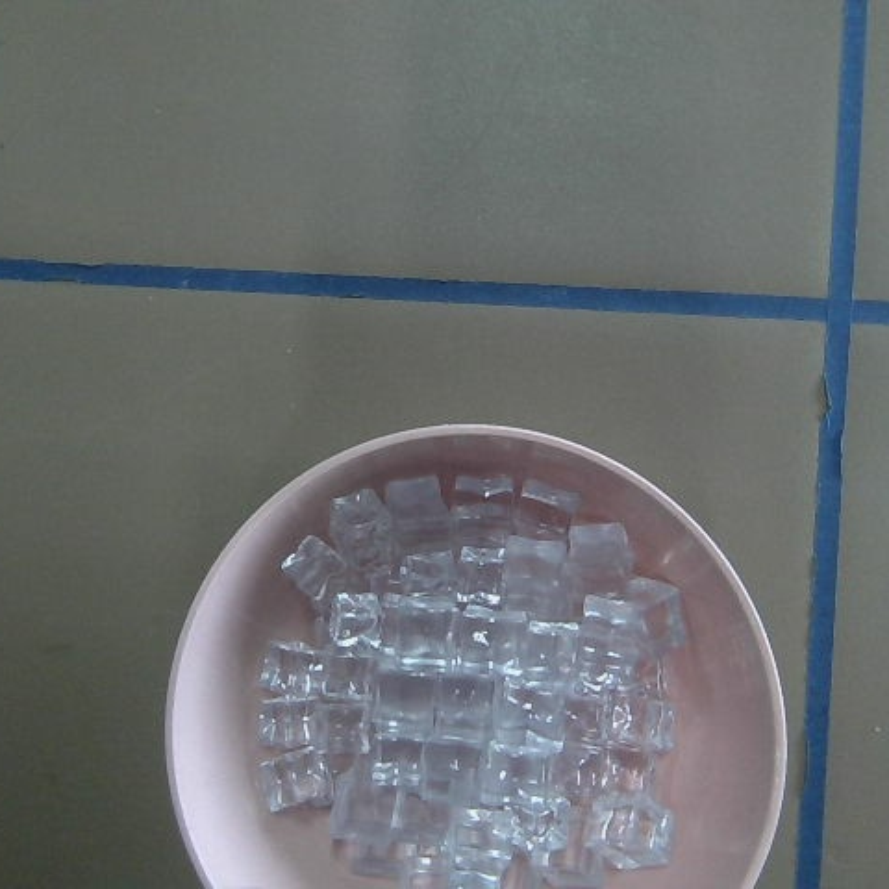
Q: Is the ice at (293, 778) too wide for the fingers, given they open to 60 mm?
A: nope
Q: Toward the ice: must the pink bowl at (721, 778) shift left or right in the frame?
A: left
